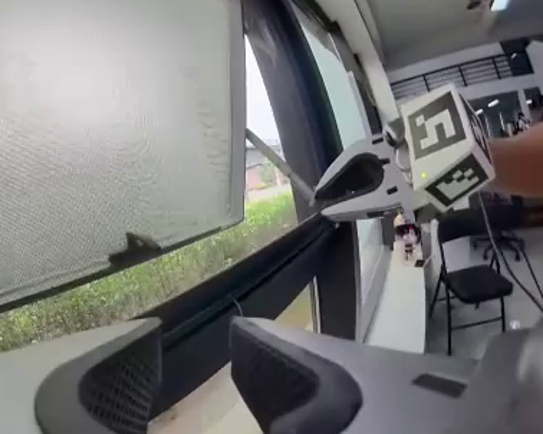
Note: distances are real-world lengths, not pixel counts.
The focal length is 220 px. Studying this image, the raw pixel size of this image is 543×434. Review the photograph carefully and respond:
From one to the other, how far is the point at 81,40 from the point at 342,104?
1.466 meters

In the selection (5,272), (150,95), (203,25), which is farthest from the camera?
(203,25)

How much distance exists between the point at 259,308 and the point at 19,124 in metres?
0.505

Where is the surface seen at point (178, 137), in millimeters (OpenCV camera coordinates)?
(-226, -209, 499)

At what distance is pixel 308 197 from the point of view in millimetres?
626

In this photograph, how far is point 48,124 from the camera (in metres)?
0.229

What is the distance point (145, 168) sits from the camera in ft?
1.433

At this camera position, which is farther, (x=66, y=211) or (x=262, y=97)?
(x=262, y=97)

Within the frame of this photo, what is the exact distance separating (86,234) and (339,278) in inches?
26.54

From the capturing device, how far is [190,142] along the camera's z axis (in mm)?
535

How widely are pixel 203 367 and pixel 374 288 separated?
4.922 ft

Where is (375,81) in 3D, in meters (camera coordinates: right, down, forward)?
(1.478, -1.738, 2.683)

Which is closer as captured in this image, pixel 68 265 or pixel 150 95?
pixel 68 265

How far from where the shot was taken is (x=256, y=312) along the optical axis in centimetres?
29.7

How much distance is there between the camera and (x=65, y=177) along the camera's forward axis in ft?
0.919

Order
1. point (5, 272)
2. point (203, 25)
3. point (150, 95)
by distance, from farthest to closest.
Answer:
point (203, 25), point (150, 95), point (5, 272)

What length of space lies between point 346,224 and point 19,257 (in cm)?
76.6

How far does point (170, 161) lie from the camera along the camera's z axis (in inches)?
19.42

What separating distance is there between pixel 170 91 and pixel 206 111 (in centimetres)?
12.9

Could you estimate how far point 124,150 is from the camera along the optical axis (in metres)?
0.379

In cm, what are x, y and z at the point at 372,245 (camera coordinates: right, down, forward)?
(90.1, 24.0, 196.9)

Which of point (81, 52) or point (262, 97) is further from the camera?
point (262, 97)

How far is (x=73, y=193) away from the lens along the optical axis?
30.1cm
